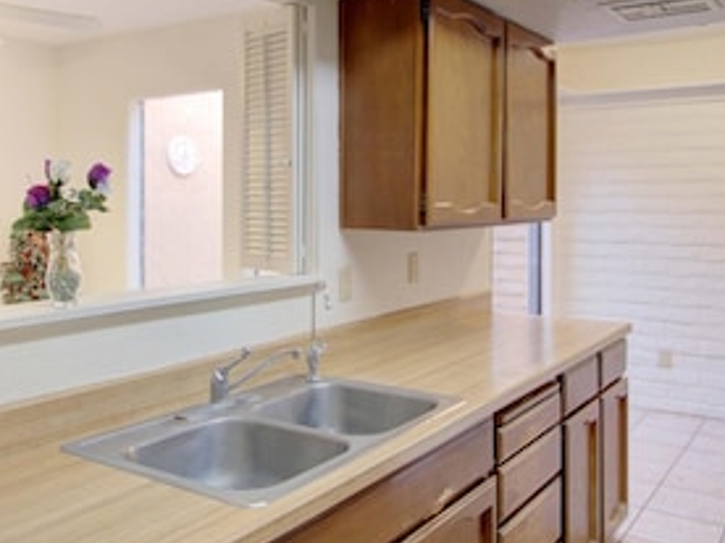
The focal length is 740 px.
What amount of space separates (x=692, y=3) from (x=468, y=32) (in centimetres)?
79

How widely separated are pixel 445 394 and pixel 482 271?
1631 mm

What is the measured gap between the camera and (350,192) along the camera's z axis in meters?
2.54

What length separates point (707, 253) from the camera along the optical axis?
4544 millimetres

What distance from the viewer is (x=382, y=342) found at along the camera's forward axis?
8.46 feet

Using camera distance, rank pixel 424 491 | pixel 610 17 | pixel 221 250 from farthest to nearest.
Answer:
pixel 221 250, pixel 610 17, pixel 424 491

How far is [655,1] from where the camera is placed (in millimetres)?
2506

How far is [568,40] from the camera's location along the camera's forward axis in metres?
3.32

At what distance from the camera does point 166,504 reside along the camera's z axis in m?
1.30

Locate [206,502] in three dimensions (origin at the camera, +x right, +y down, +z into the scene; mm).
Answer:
(-264, 381, 1302)

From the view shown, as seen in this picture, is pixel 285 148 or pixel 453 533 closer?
pixel 453 533

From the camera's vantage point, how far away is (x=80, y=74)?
485 centimetres

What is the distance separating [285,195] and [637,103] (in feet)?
10.0

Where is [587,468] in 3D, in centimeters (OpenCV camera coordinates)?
(78, 66, 268)

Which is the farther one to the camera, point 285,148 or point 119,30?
point 119,30

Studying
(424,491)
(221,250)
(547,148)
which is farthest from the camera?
(221,250)

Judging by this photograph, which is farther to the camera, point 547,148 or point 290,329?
point 547,148

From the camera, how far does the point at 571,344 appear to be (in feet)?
8.50

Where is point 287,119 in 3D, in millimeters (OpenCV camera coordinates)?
(-254, -521, 2453)

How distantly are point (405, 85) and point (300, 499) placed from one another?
4.84 ft

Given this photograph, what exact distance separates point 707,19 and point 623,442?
170cm

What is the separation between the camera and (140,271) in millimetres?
4801

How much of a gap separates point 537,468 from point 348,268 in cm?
89
